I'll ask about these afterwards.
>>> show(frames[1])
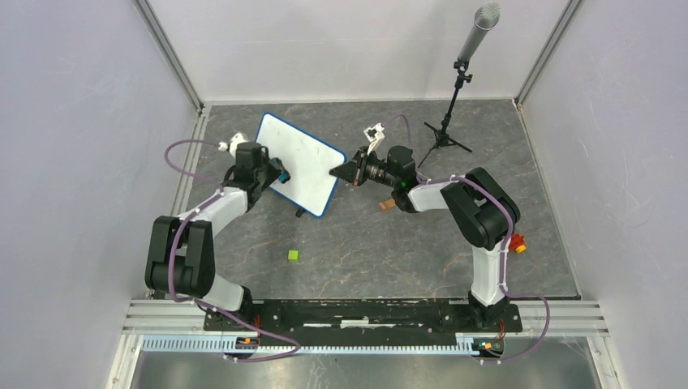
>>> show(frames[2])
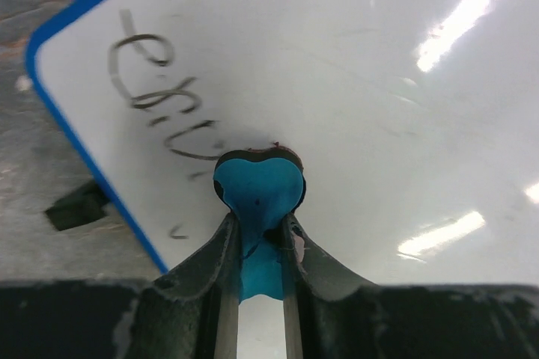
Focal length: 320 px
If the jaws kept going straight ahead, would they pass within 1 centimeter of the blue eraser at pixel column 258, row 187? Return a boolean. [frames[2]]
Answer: false
